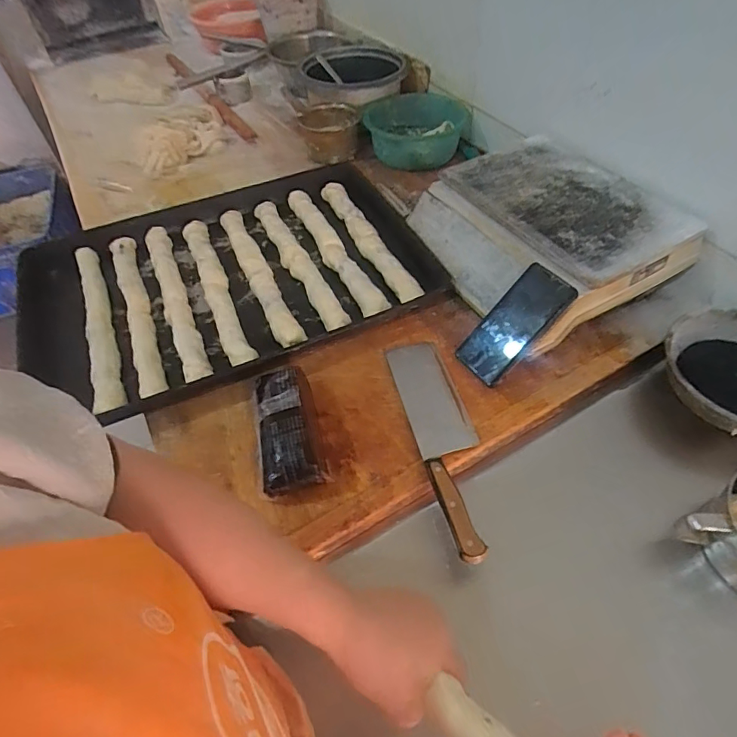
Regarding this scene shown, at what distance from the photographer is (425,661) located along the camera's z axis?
13.74 inches

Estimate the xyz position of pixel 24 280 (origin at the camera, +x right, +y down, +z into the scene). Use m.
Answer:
(-0.546, -0.140, 0.767)

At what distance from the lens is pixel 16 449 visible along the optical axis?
0.233 m

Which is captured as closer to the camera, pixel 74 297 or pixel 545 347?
pixel 545 347

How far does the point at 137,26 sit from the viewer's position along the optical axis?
1.527m

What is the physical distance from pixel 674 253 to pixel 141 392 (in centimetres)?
73.5

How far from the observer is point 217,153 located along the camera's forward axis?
1.135 meters

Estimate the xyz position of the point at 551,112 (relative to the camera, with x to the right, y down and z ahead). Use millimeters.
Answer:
(401, -563, 1038)

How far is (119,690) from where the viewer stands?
195 mm

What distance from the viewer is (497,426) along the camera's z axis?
0.596 m

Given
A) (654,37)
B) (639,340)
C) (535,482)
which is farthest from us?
(654,37)

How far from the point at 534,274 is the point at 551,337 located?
0.282 feet

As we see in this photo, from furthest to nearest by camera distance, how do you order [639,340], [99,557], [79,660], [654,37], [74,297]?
[654,37]
[74,297]
[639,340]
[99,557]
[79,660]

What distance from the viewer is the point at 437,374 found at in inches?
25.49

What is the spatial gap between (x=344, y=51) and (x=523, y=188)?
0.871 metres

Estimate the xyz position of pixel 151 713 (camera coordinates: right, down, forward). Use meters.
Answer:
(-0.088, 0.139, 0.199)

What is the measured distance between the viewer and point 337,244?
0.803 metres

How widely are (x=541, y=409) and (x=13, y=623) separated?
552 millimetres

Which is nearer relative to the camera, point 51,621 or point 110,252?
point 51,621

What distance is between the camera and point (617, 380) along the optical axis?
669mm

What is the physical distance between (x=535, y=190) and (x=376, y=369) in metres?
0.373

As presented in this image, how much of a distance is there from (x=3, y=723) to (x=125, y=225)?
855mm
